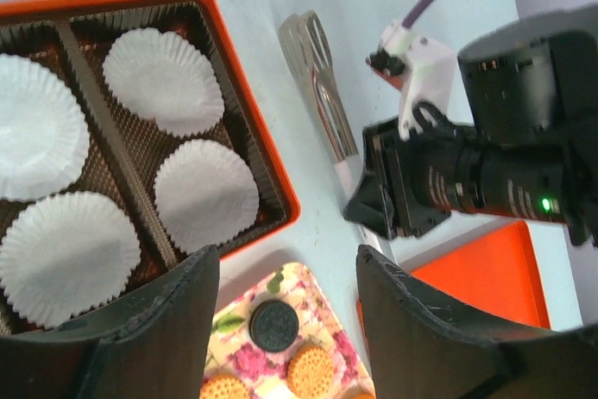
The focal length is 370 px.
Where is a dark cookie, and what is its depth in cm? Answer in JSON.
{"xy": [274, 319], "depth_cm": 33.0}
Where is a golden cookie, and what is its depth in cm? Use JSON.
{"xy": [311, 373], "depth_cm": 34.5}
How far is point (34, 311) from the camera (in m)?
0.241
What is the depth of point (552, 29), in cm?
17.5
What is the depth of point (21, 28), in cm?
23.4
